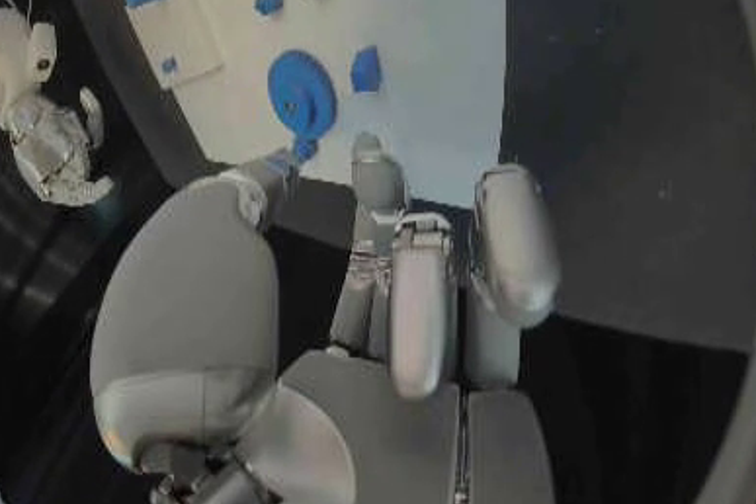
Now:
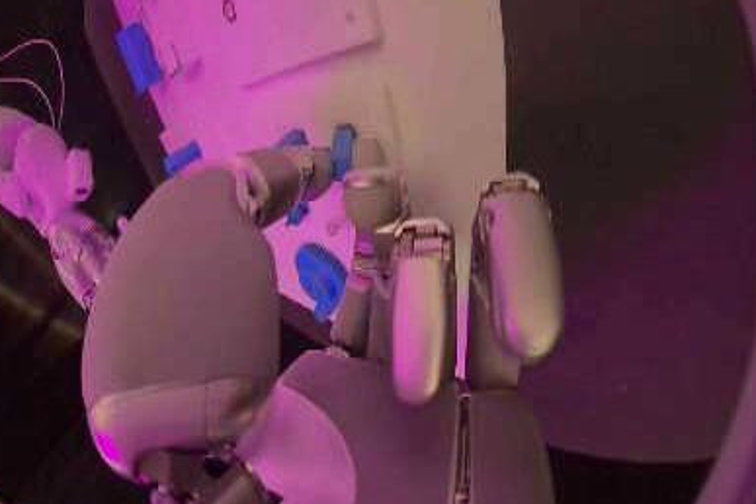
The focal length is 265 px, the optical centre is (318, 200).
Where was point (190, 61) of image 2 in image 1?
out of view
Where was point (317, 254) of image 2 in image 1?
[292, 57]
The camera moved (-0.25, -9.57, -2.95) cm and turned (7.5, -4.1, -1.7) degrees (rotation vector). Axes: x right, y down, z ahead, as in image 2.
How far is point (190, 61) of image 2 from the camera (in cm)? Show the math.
Match in image 1: out of view, so can't triangulate
Estimated depth ~ 18.4 cm
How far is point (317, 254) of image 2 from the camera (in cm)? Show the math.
Match in image 1: (292, 57)
Lens distortion: too large to triangulate
Estimated depth ~ 22.1 cm
